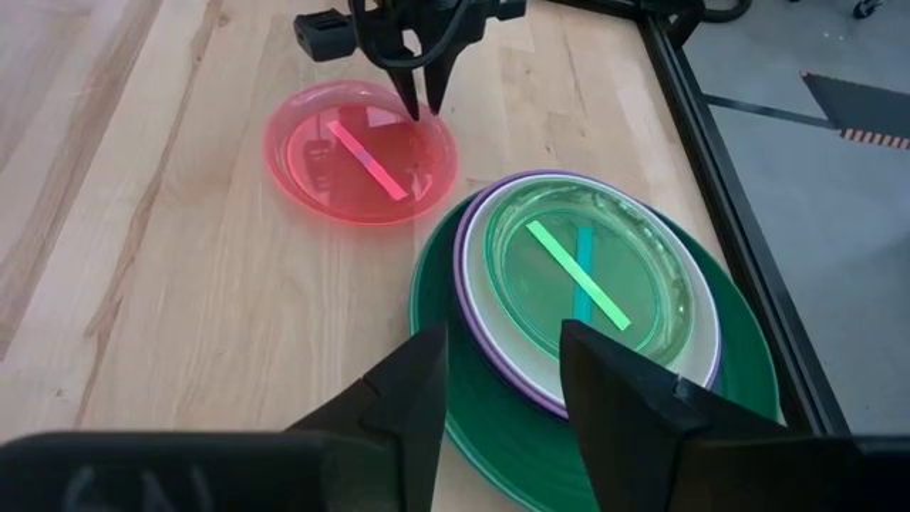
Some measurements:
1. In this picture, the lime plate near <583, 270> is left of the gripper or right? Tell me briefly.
My answer: right.
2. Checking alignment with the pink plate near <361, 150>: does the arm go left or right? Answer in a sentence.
I'm going with left.
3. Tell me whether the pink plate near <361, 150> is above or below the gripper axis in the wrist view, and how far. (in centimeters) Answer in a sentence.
Nudge it 0.6 cm up.
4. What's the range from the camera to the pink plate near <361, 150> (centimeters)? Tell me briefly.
About 38.5 cm.
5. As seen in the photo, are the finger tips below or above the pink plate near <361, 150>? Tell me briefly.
The finger tips appear below the pink plate near <361, 150> in the photo.
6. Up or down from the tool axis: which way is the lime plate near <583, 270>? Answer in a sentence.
Go down.
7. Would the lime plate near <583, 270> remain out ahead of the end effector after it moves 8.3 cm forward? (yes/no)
yes
